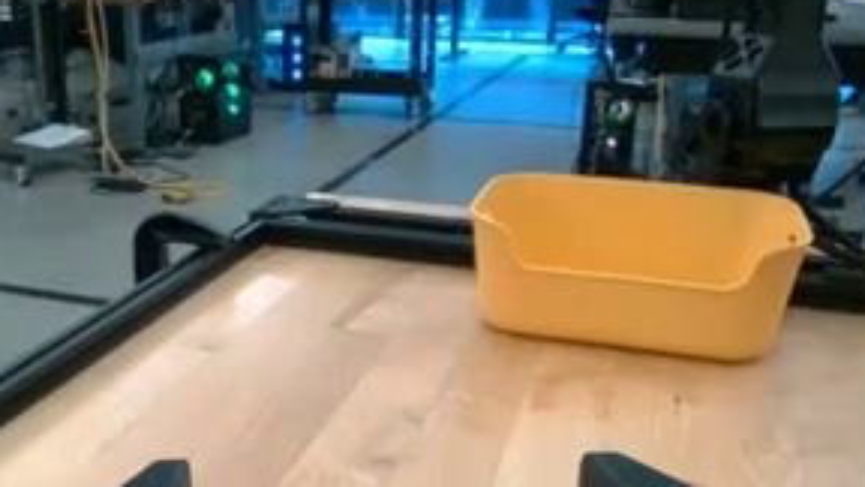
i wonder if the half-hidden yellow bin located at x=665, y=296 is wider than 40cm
no
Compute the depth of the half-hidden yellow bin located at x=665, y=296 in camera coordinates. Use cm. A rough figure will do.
The half-hidden yellow bin located at x=665, y=296 has a depth from the camera of 58cm.
